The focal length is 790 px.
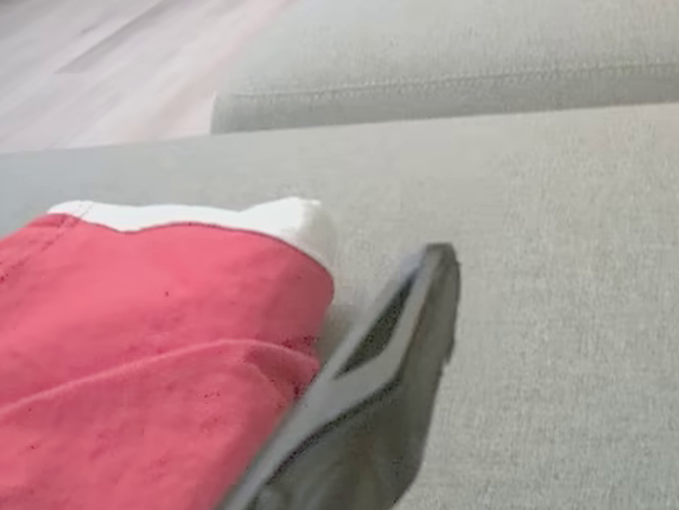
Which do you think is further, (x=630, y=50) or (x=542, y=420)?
(x=630, y=50)

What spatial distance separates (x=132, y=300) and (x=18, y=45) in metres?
2.26

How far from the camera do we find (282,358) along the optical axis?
301mm

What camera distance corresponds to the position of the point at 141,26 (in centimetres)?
225.8

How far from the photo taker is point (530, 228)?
1.198ft

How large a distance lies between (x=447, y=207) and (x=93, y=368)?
0.17 meters

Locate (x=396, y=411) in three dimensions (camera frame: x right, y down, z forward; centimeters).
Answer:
(0.6, 1.7, 8.8)

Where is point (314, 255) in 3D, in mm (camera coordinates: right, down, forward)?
(-8, 0, 329)

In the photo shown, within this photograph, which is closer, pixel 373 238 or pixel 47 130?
pixel 373 238

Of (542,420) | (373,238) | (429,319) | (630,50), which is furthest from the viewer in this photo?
(630,50)

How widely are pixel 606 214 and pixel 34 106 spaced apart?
68.97 inches

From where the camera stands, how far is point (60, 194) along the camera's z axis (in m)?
0.57

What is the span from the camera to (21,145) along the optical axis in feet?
5.75

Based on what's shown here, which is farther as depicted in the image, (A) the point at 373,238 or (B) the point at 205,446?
(A) the point at 373,238

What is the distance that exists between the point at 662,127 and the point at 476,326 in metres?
0.19

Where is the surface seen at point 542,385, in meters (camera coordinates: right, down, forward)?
(0.072, 0.049, 0.288)

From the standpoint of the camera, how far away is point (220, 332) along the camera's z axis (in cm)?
30.2

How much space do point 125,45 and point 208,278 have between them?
1.95m

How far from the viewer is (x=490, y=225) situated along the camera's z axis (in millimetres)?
378

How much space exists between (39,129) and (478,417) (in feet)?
5.42

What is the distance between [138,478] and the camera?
10.98 inches

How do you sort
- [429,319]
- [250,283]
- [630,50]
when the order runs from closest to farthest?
[429,319] → [250,283] → [630,50]

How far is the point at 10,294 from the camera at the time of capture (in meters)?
0.35
